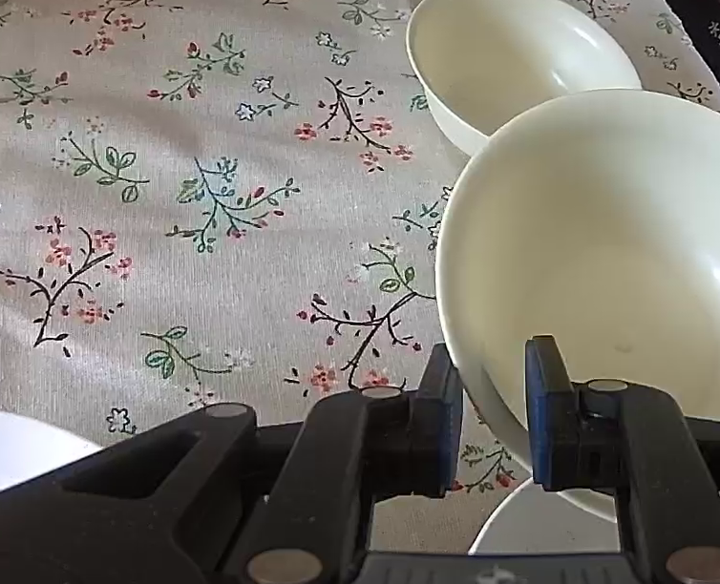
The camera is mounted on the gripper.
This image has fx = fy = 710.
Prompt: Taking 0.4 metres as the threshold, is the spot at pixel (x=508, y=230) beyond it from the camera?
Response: no

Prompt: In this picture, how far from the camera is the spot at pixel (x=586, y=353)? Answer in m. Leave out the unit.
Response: 0.174

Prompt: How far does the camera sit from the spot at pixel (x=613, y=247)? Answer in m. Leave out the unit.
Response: 0.182

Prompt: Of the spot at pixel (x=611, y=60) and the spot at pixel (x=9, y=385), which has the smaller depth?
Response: spot at pixel (x=9, y=385)

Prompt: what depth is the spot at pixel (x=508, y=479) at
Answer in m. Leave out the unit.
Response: 0.250

